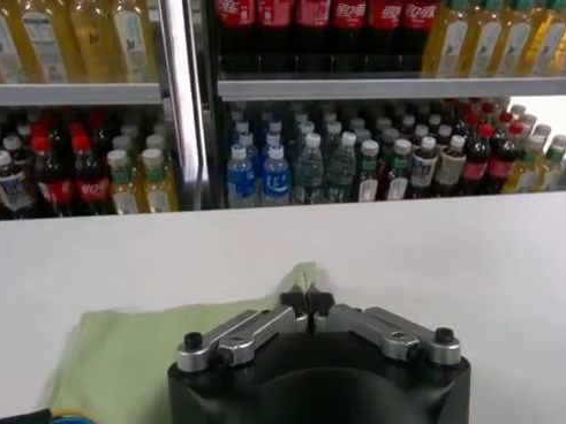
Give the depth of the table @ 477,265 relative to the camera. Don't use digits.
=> twenty-five centimetres
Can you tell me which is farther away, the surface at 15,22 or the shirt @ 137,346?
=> the surface at 15,22
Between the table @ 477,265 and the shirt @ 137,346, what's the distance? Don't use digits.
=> twenty-two centimetres
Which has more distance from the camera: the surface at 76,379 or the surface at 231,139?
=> the surface at 231,139
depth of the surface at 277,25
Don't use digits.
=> seventy-one centimetres
